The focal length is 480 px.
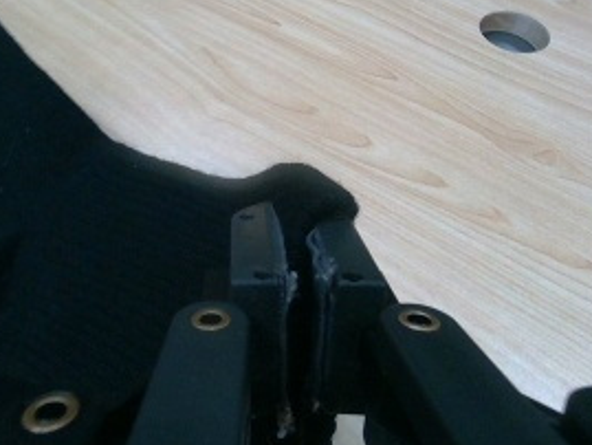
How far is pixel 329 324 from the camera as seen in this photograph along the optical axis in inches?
3.20

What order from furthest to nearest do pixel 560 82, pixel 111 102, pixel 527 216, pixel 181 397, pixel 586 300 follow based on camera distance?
pixel 560 82 → pixel 111 102 → pixel 527 216 → pixel 586 300 → pixel 181 397

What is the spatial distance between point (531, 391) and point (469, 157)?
13.8 centimetres

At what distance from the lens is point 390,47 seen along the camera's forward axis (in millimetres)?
357

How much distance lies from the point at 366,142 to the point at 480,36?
14.6 centimetres

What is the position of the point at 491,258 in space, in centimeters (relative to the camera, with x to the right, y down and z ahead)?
(10.2, 1.9, 26.5)

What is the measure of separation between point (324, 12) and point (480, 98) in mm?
135

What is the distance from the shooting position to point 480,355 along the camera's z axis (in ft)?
0.221

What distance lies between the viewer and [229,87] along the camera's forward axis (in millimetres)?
320

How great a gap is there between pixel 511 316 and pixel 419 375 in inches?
8.17

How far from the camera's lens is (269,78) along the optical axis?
0.329 meters

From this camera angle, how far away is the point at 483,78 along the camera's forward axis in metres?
0.347

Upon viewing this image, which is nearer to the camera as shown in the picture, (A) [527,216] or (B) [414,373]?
(B) [414,373]

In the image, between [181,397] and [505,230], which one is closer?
[181,397]

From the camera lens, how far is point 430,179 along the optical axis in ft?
0.956

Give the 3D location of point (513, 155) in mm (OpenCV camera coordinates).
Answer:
(131, -41, 308)

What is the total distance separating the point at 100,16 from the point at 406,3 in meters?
0.240

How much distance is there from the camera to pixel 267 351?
79 mm

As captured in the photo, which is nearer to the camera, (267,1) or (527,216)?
(527,216)

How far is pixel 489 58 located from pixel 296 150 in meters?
0.169

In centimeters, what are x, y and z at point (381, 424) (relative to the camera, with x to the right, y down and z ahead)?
(1.3, 3.1, 7.5)

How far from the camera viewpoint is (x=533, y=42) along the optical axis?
1.235 feet

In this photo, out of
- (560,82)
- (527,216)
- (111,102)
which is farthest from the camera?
(560,82)
